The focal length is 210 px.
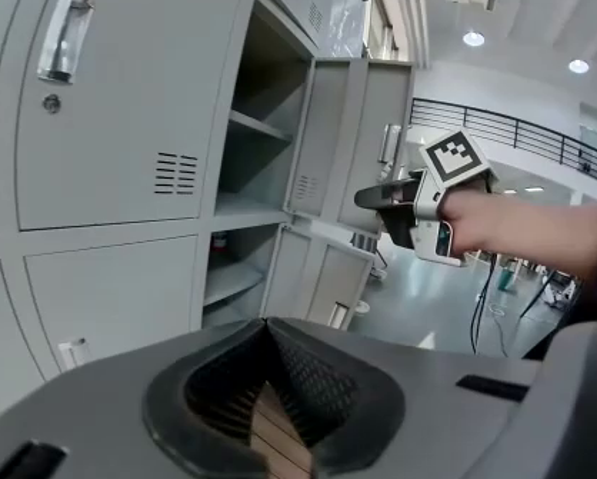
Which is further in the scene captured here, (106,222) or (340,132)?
(340,132)

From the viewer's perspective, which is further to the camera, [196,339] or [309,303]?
[309,303]

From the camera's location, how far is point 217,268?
65.9cm

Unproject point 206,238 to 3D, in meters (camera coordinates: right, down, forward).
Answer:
(-0.168, -0.001, 0.371)

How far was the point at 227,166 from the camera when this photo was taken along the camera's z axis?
2.267ft

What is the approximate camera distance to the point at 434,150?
9.51 inches

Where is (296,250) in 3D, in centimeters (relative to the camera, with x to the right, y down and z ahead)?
(-0.5, 3.2, 59.5)

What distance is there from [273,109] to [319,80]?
163 mm

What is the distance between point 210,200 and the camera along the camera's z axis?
349 mm

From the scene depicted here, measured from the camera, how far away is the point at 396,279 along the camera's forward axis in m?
2.177

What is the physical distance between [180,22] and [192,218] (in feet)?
0.994

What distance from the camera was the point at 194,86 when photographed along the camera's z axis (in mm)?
242

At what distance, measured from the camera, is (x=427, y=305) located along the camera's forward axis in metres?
1.791

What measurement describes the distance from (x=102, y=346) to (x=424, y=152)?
554 mm

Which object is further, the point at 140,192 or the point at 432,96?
the point at 432,96

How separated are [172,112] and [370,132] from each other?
1.378 feet

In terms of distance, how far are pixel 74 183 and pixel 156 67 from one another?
179mm

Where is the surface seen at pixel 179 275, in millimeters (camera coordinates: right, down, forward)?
(-209, 68, 345)

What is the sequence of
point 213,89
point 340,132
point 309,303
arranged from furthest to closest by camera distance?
point 309,303 → point 340,132 → point 213,89

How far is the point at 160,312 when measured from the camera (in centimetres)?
33.4

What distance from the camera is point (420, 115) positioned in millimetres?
5016

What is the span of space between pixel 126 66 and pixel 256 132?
0.380 meters

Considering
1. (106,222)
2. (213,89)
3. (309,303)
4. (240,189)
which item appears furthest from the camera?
(240,189)
